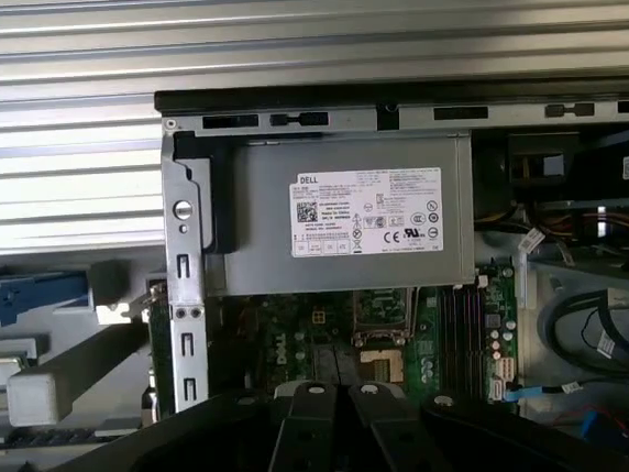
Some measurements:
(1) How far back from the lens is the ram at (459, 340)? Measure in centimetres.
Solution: Roughly 36.9 cm.
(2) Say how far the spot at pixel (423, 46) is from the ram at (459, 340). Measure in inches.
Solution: I get 9.9 in.
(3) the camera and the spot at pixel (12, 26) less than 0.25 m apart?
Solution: no
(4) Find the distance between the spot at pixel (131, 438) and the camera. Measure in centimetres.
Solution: It's 9.3 cm away.
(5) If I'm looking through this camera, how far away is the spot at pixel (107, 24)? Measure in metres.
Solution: The spot at pixel (107, 24) sits about 0.366 m away.
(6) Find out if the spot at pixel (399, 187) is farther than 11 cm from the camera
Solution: yes
